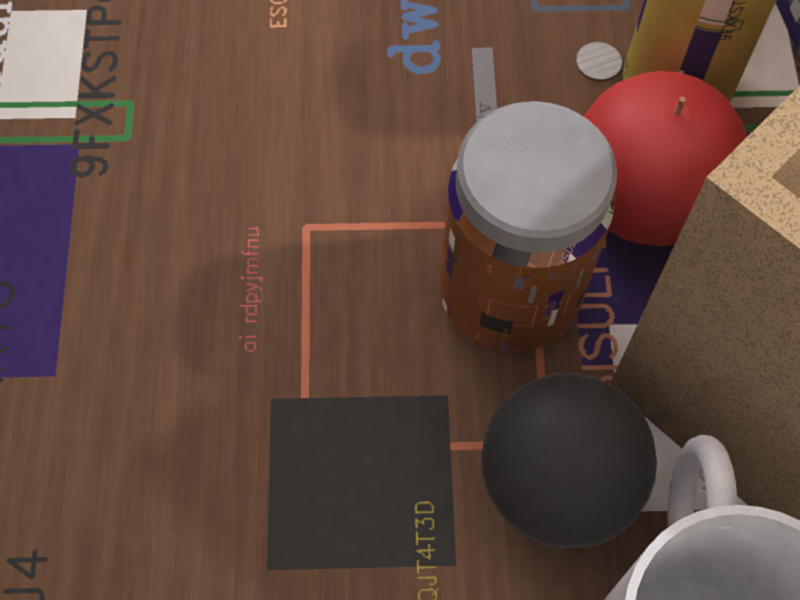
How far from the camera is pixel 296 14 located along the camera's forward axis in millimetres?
590

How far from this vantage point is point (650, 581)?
46.5cm

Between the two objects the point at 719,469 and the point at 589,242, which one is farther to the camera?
the point at 589,242

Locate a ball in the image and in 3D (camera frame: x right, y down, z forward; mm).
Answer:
(569, 460), at (60, 57, 425)

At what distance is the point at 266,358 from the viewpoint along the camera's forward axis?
0.51m

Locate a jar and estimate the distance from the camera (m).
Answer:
(525,224), 0.420 m

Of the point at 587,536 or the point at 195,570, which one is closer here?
the point at 587,536

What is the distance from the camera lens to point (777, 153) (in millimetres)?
357

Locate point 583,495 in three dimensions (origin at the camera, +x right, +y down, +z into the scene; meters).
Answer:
(0.066, 0.070, 0.426)

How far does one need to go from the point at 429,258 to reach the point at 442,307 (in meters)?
0.03

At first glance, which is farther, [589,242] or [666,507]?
[666,507]

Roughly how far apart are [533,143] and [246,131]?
17.5cm

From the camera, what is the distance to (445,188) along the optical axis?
1.798 ft

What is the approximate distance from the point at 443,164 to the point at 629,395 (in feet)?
0.46

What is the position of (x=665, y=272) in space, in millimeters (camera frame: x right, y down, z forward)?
(91, -9, 408)

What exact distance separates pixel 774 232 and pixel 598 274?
0.18m

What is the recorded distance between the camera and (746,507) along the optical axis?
0.38 metres

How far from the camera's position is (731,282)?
1.252 ft

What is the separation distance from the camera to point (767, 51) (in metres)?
0.58
